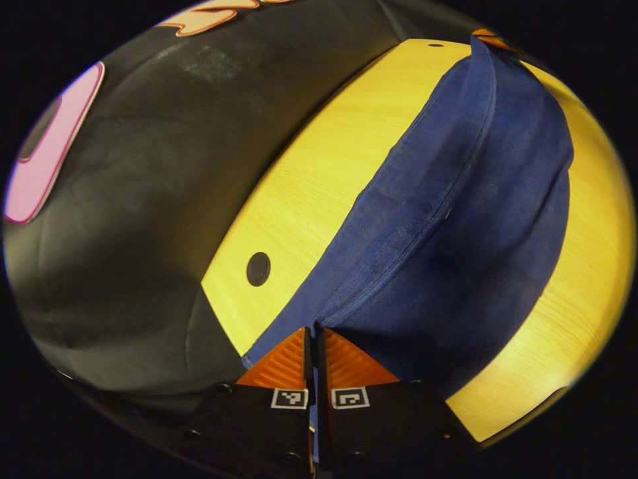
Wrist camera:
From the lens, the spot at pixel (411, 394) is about 2 in away.
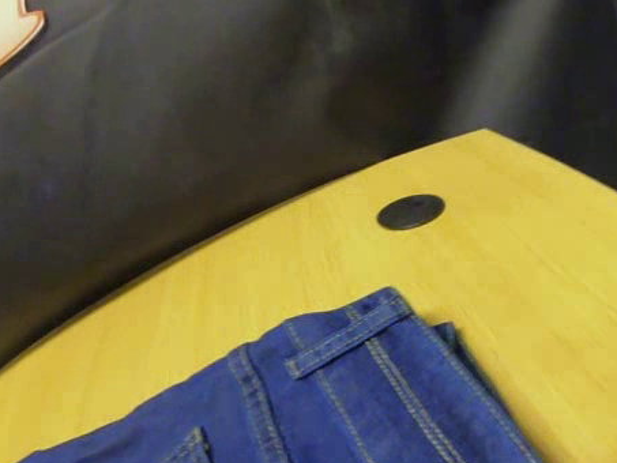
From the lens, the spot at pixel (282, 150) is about 17 in away.
